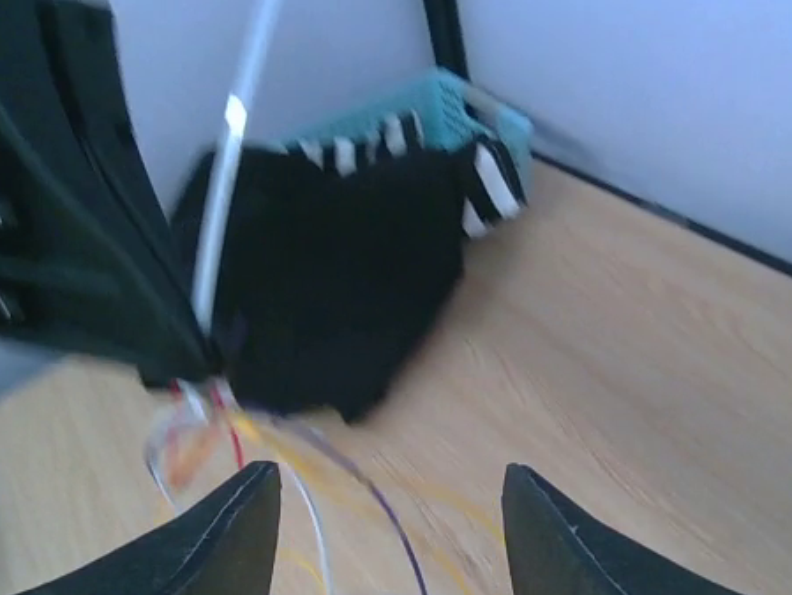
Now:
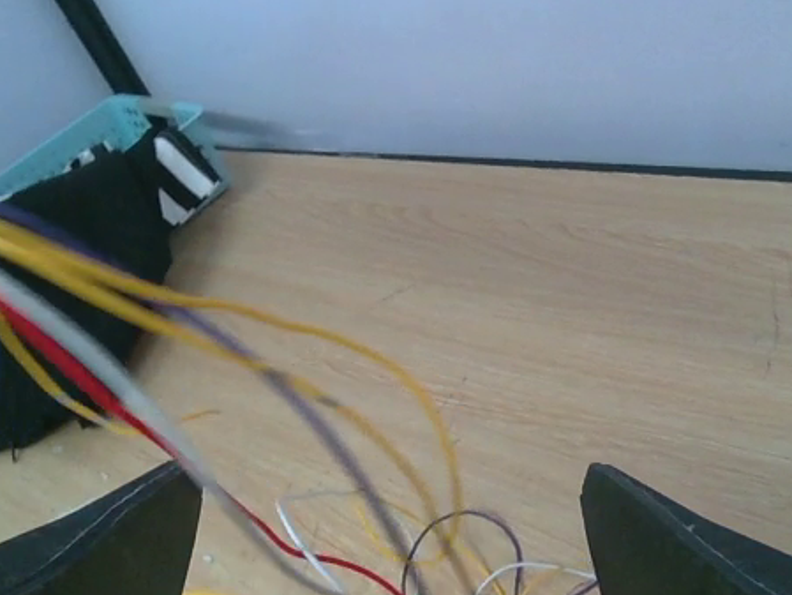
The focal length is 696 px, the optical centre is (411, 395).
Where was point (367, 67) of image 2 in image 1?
[718, 139]
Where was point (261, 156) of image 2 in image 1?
[564, 177]
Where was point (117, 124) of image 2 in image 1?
[431, 99]
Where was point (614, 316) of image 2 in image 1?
out of view
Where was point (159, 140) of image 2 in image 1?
[481, 148]
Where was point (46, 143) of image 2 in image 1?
[363, 108]
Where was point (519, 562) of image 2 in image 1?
out of view
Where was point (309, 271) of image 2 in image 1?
[594, 339]
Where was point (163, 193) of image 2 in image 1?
[468, 202]
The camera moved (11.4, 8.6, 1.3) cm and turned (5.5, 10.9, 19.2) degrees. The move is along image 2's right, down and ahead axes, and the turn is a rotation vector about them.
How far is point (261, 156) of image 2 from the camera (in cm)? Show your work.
In image 1: (564, 177)
Lens distortion: small
Corrected for the turn = (564, 177) rotated by (-5.5, -10.9, -19.2) degrees = (364, 235)
Disparity in x = 364 − 261 = 103 px
Pixels from centre = 364 − 411 = -47 px
Depth = (focal length × move right − pixels from centre × move ahead) ÷ disparity = (696 × 11.4 − (-47) × 1.3) ÷ 103 = (7934.4 − (-61.1)) ÷ 103 = 7995.5 ÷ 103 = 77.6 cm
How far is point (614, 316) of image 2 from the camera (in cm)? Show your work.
In image 1: out of view, so can't triangulate
Estimated depth ≈ 44.3 cm
